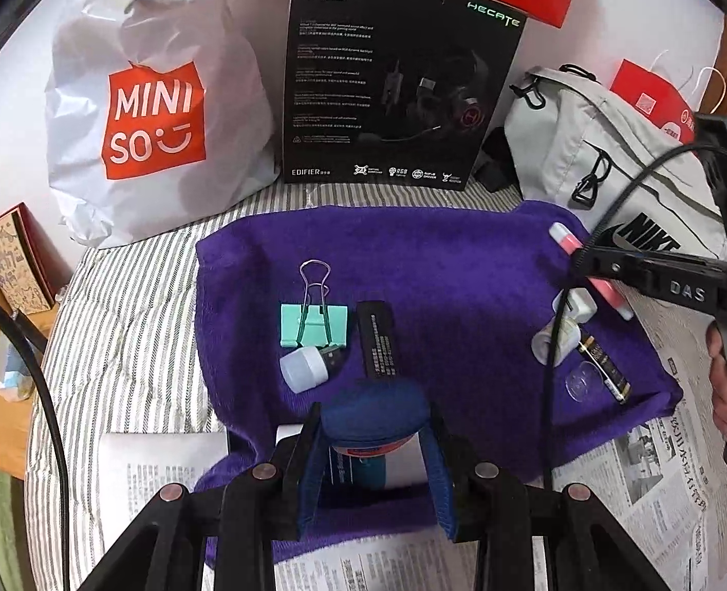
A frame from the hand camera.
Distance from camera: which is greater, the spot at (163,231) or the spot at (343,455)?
spot at (163,231)
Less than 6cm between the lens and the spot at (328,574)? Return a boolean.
false
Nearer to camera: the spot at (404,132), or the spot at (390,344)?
spot at (390,344)
